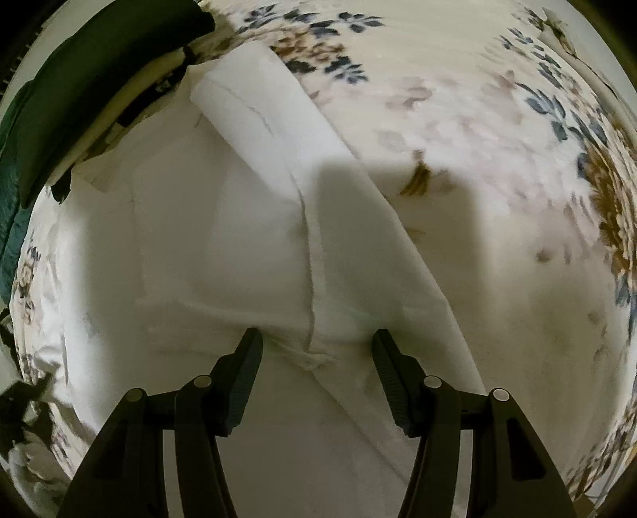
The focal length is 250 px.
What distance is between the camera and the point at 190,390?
61mm

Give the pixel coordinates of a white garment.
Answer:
[247,223]

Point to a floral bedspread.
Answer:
(498,167)
